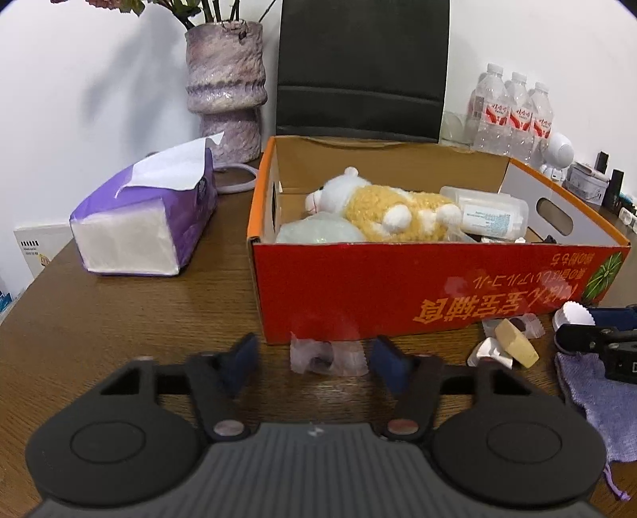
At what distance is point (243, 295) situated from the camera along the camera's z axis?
0.683 feet

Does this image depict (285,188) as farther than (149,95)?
No

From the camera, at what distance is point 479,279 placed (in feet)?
0.50

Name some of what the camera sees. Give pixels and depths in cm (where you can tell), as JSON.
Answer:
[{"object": "purple pouch", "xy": [597, 403]}, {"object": "yellow plush toy", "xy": [398, 207], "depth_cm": 20.0}, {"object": "purple tissue pack", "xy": [147, 222], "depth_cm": 18.9}, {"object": "clear wrapped candy", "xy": [327, 354]}, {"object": "vase", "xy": [226, 87], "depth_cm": 36.9}, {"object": "black paper bag", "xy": [362, 67], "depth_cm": 36.4}]

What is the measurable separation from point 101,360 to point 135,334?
3.2 cm

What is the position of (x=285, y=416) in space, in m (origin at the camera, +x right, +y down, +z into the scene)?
(-0.016, 0.074, 0.136)

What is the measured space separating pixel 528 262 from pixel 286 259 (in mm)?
143

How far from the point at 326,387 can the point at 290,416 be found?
0.03 metres

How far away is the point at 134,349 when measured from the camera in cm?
16.1

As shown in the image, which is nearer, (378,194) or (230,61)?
(378,194)

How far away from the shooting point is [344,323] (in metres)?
0.16

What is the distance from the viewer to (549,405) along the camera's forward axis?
0.176 feet

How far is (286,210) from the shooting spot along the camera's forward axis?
31.2 centimetres

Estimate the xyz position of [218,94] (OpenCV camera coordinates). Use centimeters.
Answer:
(-14.6, -25.6, 37.0)

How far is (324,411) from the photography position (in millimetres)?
139

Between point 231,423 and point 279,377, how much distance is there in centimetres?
9.8

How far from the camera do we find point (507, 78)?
42.8 centimetres

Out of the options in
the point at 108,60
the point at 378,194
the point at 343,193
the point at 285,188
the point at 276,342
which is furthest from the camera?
the point at 108,60
